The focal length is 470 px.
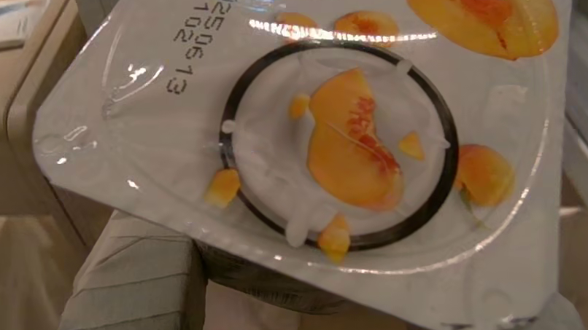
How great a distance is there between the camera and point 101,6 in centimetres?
38.5

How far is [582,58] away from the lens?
0.993 feet

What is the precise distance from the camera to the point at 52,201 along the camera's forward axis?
16.06 inches

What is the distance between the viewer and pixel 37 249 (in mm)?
647

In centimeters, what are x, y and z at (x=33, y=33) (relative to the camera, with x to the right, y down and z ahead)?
(-23.2, -11.6, 39.8)

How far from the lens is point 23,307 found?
68.6cm

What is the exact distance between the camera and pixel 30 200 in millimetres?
402

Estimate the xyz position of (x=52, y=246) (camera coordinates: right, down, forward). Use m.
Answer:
(-0.339, 0.115, 0.649)

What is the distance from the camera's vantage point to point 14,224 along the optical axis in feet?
2.061

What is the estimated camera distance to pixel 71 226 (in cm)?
44.3

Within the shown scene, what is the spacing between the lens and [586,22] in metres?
0.326
